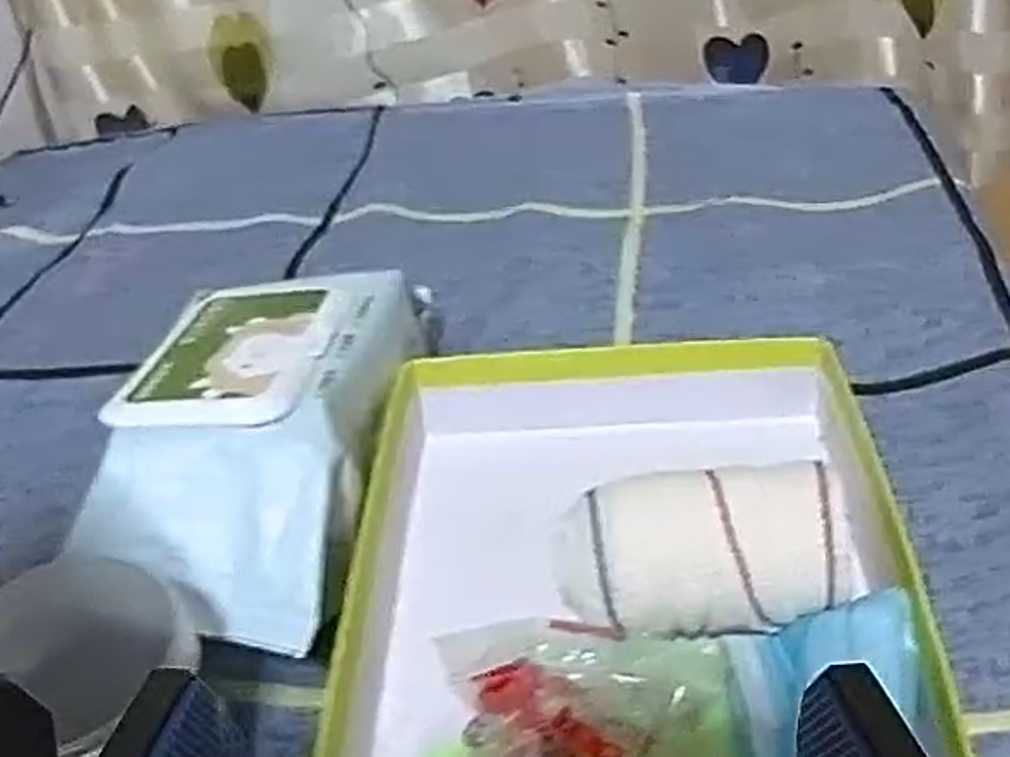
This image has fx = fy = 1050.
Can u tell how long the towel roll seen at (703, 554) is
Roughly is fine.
Estimated 0.08 m.
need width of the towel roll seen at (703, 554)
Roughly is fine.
Just about 0.04 m.
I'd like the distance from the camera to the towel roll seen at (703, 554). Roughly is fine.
Looks like 0.27 m.
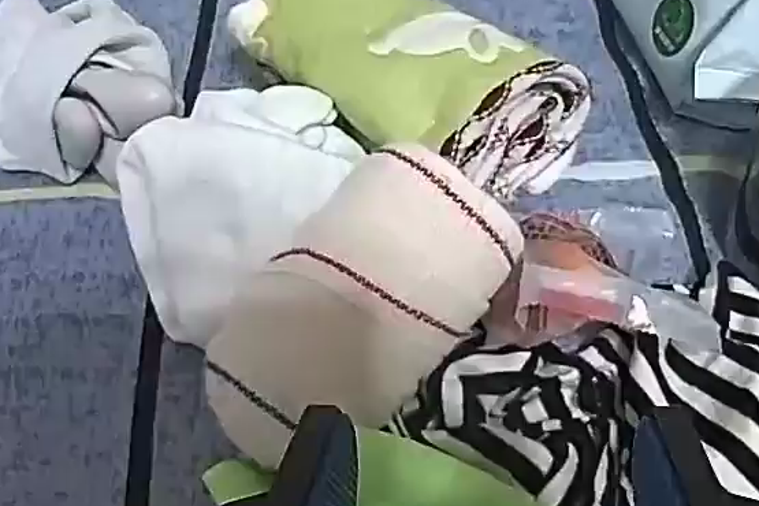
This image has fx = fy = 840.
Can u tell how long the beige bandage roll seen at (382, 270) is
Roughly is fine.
Estimated 0.08 m.
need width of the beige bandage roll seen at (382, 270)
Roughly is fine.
Just about 0.04 m.
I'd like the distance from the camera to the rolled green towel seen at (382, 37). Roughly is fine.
Looks like 0.24 m.
